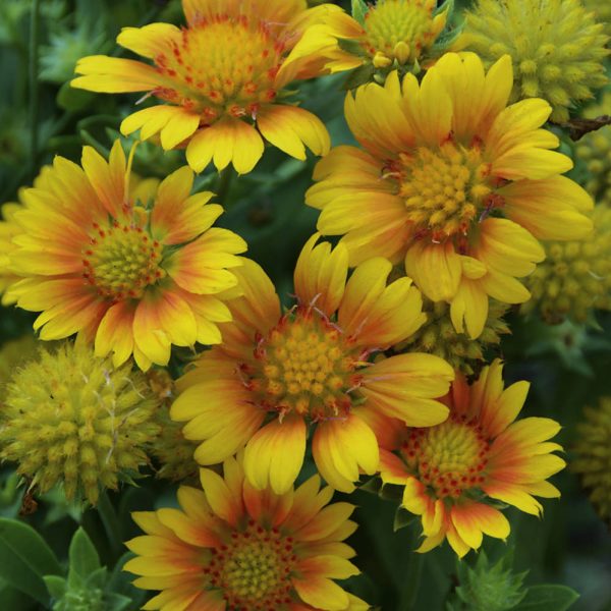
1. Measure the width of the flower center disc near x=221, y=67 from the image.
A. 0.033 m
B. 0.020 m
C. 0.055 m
A
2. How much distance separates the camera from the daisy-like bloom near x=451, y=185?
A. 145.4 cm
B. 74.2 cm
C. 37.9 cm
C
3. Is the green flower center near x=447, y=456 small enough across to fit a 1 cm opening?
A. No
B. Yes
A
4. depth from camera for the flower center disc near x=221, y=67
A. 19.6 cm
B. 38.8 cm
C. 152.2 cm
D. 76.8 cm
B
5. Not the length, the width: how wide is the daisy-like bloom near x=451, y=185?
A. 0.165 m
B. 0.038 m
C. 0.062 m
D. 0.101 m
C
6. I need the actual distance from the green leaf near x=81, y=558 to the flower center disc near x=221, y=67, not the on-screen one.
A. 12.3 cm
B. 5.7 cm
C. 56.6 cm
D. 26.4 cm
A
